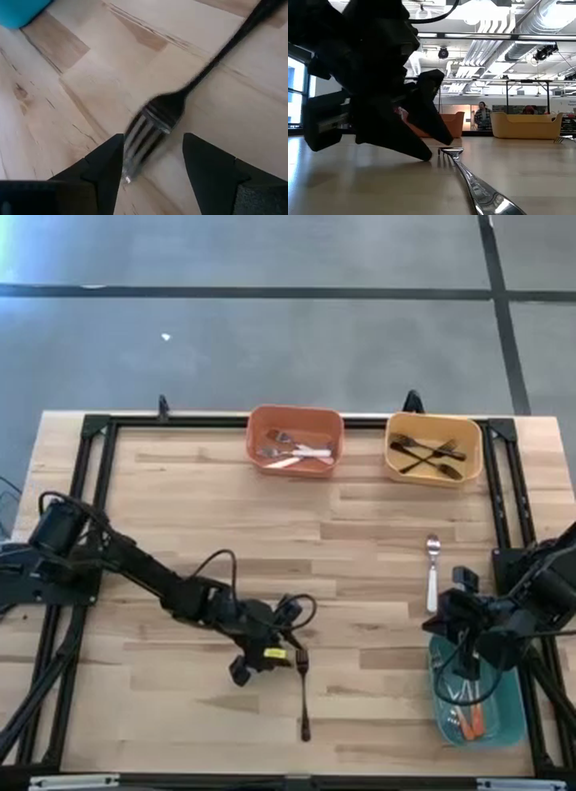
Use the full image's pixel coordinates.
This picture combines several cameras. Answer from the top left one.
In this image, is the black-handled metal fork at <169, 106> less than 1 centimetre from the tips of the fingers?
no
